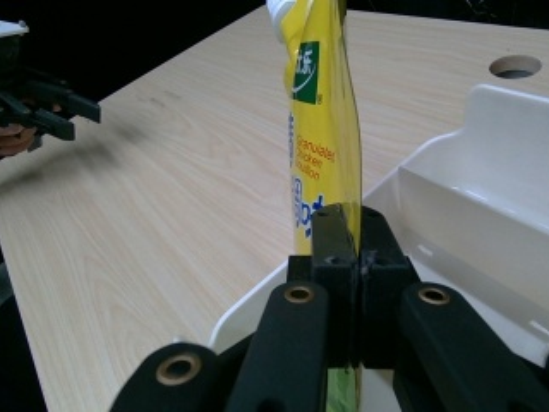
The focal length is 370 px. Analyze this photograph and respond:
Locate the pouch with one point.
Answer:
(321, 129)

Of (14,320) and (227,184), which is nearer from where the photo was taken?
(227,184)

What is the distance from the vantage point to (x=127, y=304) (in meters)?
0.324

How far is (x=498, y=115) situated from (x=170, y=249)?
0.287m

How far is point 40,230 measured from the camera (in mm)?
446

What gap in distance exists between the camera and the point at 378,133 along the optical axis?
1.216 ft

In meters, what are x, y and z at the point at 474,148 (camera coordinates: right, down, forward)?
(0.143, -0.041, 0.254)

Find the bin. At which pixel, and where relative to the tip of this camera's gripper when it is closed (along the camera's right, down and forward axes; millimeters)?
(536, 213), offset (161, -1, 129)

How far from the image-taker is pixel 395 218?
0.265 m

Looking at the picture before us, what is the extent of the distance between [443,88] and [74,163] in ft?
1.596

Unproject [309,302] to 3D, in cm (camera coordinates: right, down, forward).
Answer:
(0.7, 1.8, 6.8)

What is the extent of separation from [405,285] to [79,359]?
0.307 meters

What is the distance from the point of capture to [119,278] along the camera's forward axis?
34.9cm

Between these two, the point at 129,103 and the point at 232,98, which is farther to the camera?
the point at 129,103

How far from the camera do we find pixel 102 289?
34.7cm

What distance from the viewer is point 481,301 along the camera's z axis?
22.8 cm

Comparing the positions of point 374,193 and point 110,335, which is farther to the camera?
point 110,335

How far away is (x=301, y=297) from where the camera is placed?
0.239ft

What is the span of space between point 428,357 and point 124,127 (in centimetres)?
58.2
